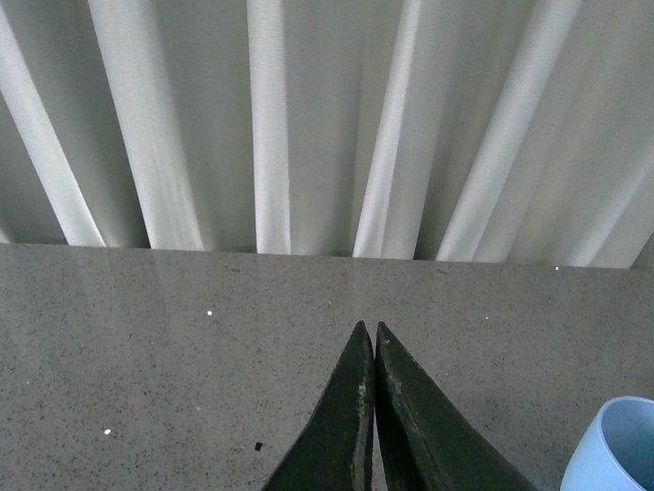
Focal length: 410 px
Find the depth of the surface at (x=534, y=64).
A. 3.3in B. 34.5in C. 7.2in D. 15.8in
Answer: D.
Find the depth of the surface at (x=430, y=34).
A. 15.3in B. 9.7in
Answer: A.
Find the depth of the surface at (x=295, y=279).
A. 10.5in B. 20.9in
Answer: B.
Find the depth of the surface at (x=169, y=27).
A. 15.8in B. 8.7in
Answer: A.
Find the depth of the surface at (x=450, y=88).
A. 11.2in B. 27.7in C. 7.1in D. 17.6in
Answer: D.
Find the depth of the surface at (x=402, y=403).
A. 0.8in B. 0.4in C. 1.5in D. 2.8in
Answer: D.
